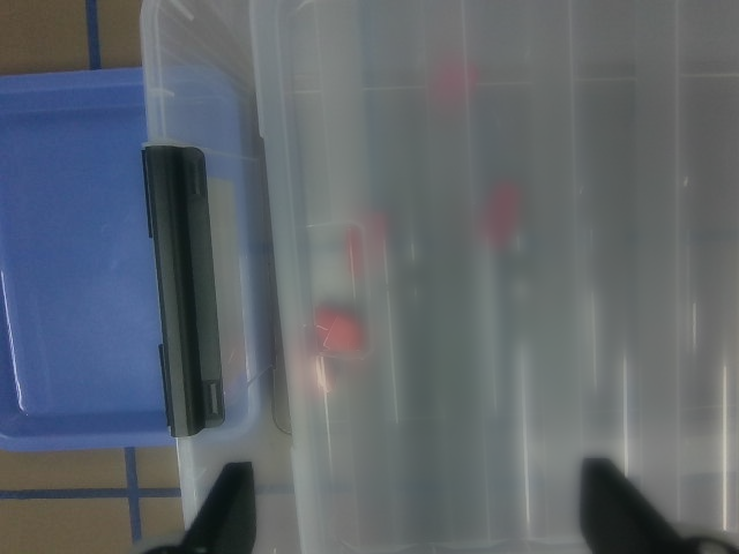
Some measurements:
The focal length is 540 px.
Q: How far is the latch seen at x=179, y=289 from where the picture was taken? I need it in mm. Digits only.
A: 319
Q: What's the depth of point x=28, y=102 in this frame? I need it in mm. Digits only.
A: 456
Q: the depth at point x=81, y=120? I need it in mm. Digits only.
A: 470
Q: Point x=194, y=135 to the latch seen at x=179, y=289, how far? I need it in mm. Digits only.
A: 104
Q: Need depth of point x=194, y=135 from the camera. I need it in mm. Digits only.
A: 348
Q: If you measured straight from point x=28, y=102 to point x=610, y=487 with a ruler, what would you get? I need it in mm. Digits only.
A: 521
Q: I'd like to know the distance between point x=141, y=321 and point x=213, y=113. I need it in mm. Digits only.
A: 215
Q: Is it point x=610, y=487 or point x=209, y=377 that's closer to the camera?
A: point x=610, y=487
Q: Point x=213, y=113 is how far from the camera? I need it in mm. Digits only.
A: 383
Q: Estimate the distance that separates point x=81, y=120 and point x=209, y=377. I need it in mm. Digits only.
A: 287
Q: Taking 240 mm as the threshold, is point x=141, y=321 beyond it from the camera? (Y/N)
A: Y
